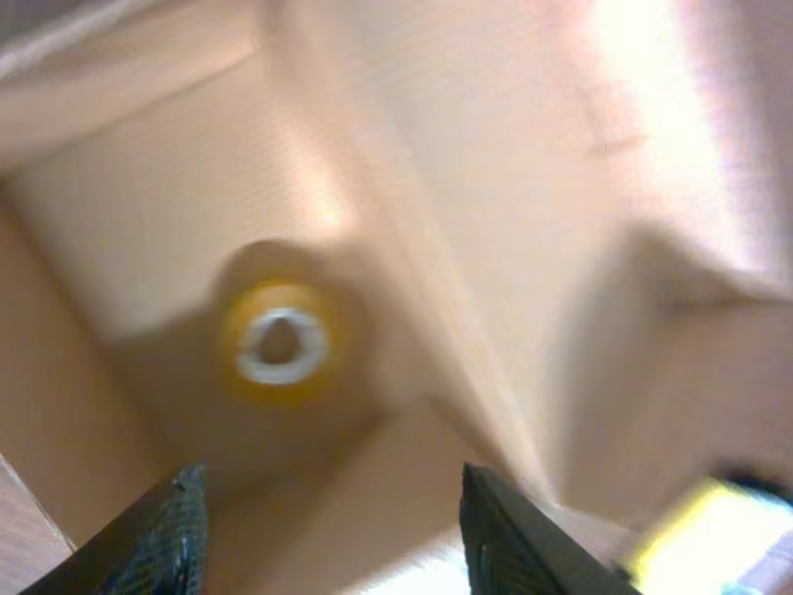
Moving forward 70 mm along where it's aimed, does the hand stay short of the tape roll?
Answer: yes
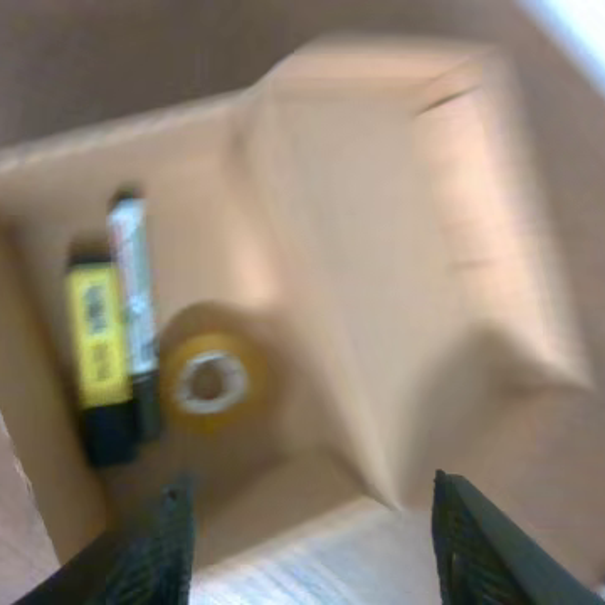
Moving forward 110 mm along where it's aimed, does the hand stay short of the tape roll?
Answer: yes
